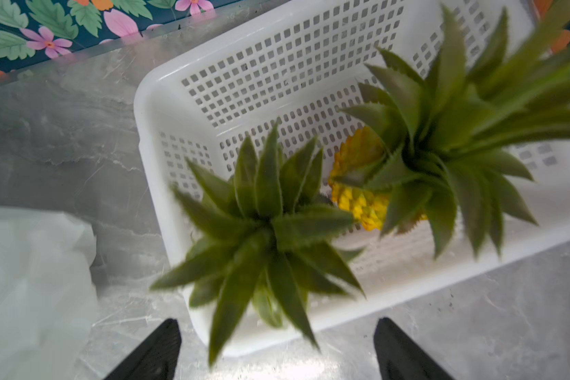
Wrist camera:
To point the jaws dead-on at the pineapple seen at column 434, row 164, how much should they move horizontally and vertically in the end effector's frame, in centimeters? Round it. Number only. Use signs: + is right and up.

[8, 5]

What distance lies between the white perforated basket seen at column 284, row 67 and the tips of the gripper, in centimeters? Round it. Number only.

25

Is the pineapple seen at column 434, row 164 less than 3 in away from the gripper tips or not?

Nope.

